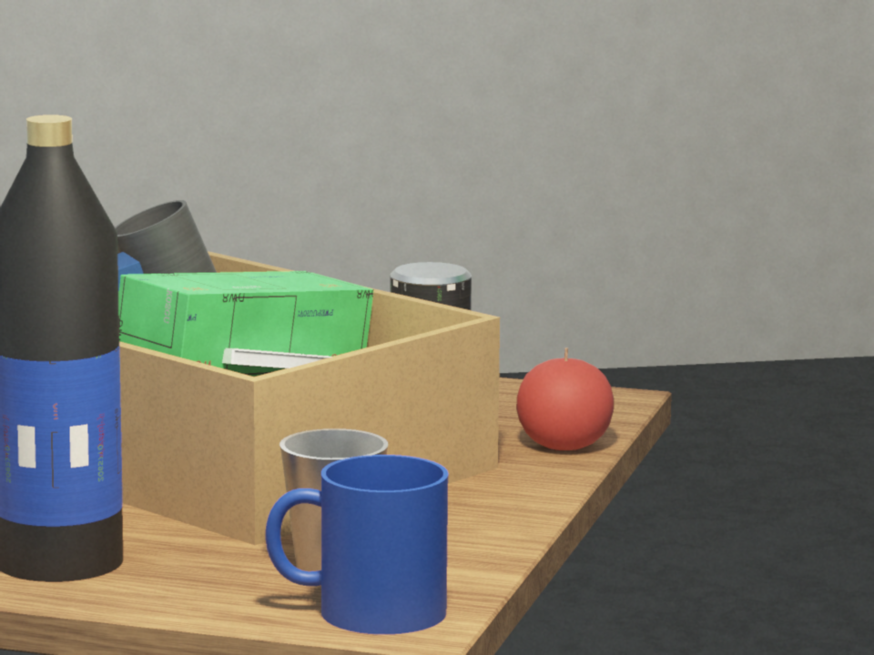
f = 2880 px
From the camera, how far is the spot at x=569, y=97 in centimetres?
482 cm
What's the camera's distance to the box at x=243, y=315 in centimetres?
215 cm
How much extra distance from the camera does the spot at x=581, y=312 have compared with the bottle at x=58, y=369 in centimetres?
300 cm
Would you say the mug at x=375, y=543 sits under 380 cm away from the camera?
yes
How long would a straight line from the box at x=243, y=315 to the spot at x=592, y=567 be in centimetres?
185 cm
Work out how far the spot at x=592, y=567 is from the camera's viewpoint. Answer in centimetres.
394 cm
